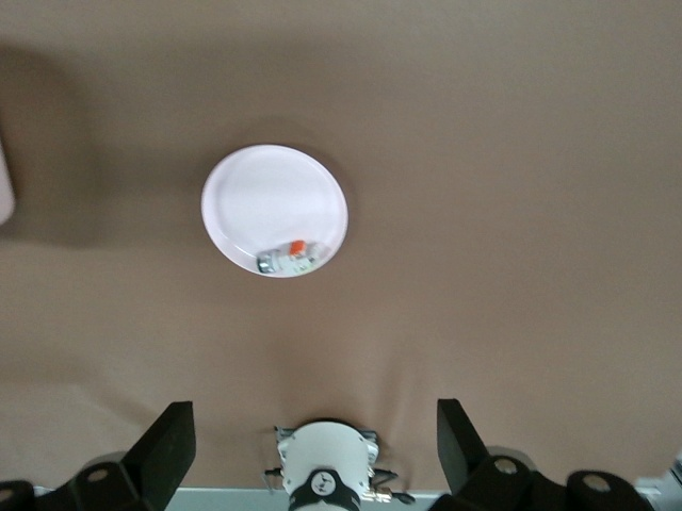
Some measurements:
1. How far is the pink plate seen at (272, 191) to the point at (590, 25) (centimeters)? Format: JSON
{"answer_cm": 39.7}
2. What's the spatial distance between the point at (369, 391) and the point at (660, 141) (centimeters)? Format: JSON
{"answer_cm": 54.5}
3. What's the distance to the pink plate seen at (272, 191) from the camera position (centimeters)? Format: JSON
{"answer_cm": 52.5}
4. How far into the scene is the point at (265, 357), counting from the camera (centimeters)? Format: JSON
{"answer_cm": 67.4}
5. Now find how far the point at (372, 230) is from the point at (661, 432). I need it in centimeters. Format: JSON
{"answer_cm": 68.0}
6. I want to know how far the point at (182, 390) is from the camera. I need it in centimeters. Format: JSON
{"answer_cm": 71.9}
